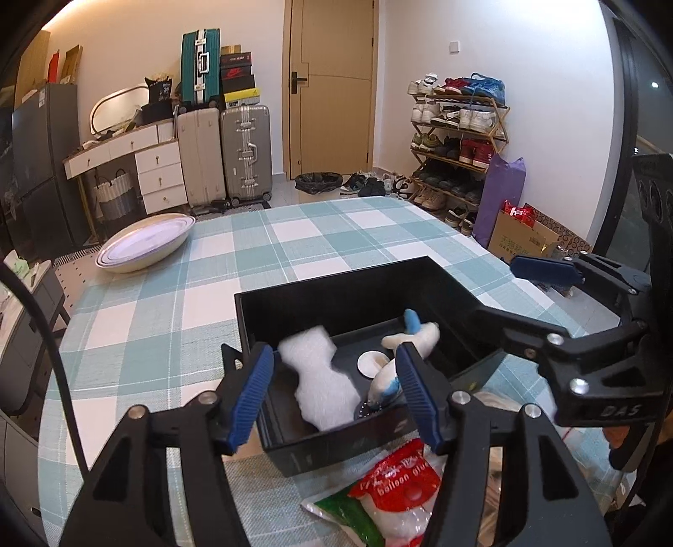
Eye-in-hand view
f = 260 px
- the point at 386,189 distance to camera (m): 1.95
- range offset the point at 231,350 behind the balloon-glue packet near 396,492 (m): 0.06
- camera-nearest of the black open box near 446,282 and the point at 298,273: black open box near 446,282
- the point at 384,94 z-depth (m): 2.04
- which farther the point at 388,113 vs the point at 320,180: point at 388,113
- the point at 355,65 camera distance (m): 1.84
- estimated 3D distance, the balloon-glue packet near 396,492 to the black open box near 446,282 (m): 0.17
